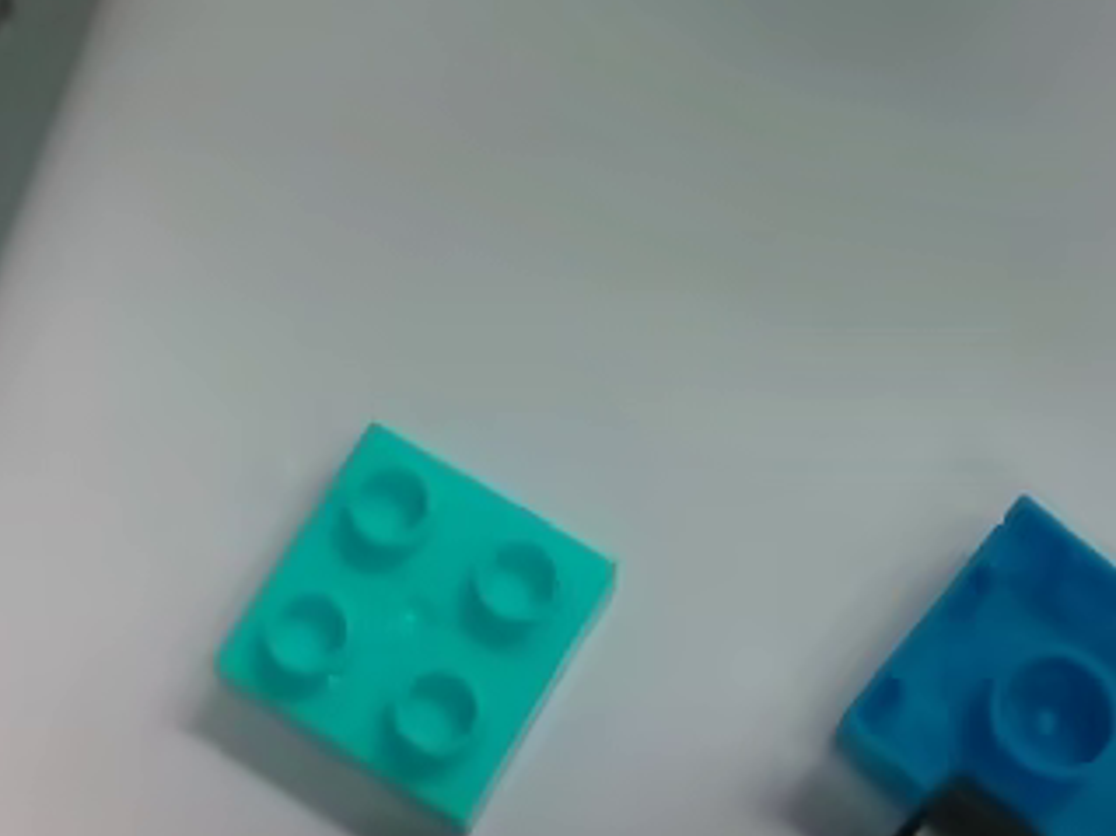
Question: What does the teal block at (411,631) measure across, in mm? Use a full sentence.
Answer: For the teal block at (411,631), the width is 30 millimetres.

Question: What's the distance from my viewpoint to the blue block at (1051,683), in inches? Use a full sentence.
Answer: Looking through the camera, the blue block at (1051,683) is about 8.6 inches away.

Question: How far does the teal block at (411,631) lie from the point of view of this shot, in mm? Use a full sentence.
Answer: Relative to the camera, the teal block at (411,631) sits at a depth of 220 millimetres.

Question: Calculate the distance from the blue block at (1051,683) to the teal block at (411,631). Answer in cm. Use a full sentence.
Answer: The estimated distance from the teal block at (411,631) to the blue block at (1051,683) is 6.6 centimetres.

